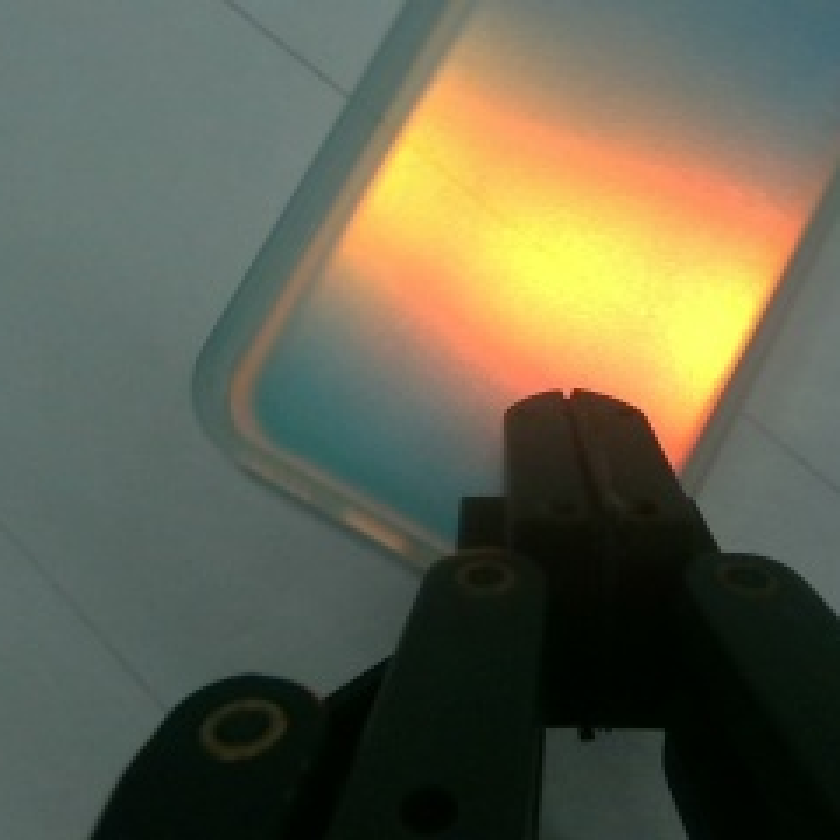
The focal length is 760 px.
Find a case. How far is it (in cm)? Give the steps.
Position in the image: (547, 246)
Edge pixels: (346, 106), (769, 333)
Apparent size = √((769 - 346)² + (333 - 106)²) = 480 px
Real size ≈ 7.9 cm
Distance from the camera = focal length × real size / apparent size = 760 × 7.9 / 480 = 12.5 cm
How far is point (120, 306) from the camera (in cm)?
13.0
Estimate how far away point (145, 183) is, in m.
0.13
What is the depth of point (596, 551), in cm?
7.6
